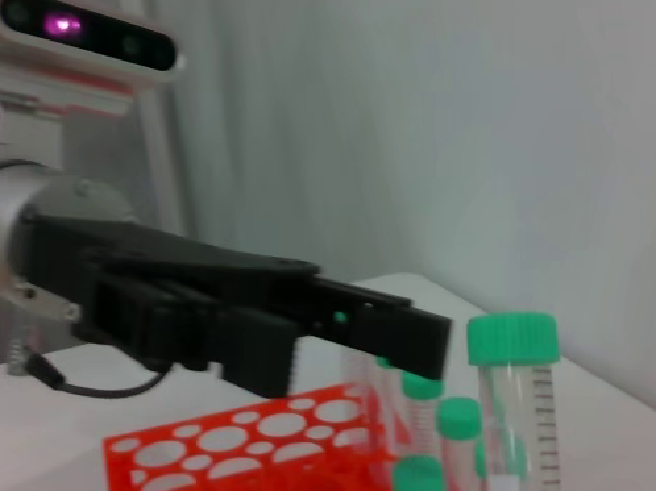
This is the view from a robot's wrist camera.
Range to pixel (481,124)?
0.683 meters
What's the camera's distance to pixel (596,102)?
0.559 meters
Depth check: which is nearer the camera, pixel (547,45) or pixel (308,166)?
pixel (547,45)
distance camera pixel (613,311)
0.590 meters
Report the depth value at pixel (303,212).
1.090 meters
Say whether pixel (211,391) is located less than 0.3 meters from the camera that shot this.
no
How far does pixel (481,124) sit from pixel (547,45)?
0.107 meters
